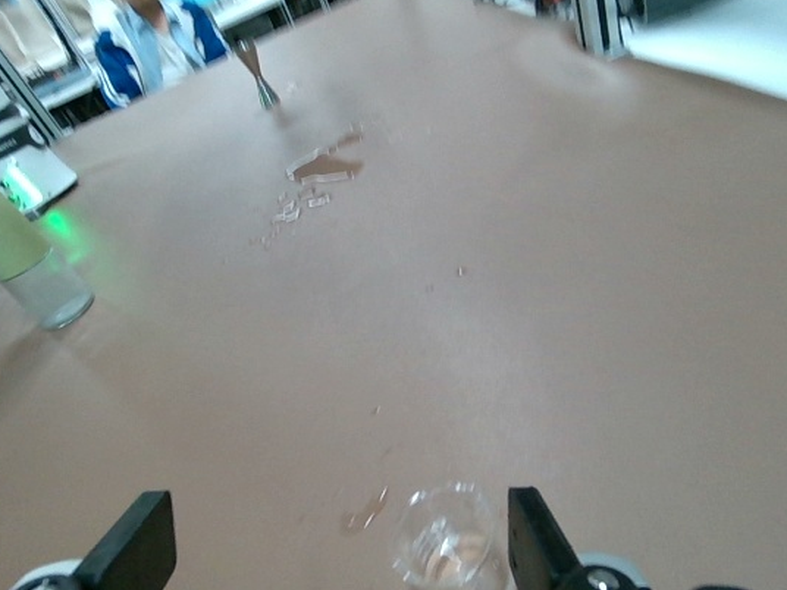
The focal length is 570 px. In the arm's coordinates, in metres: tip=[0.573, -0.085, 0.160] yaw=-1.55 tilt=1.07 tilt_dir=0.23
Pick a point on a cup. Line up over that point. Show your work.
Cup: pixel (447, 554)
Where the gripper would land: below the picture
Offset right in the picture ≈ -0.011 m
Offset up in the picture ≈ 0.064 m
Picture right, in the arm's axes = (cos(yaw), sin(yaw)) = (cos(-1.55), sin(-1.55)) = (0.021, -1.000)
Picture up, in the arm's axes = (-sin(yaw), cos(yaw)) = (1.000, 0.021)
Move = offset right * picture right + offset up * picture up = -0.011 * (0.021, -1.000) + 0.064 * (1.000, 0.021) = (0.064, 0.012) m
Goal = tip + move = (0.573, -0.085) + (0.064, 0.012) = (0.637, -0.073) m
Distance to move = sqrt(0.064^2 + 0.012^2) = 0.065 m
Lined up to begin with (within 0.02 m)? 0.065 >= 0.02, so no
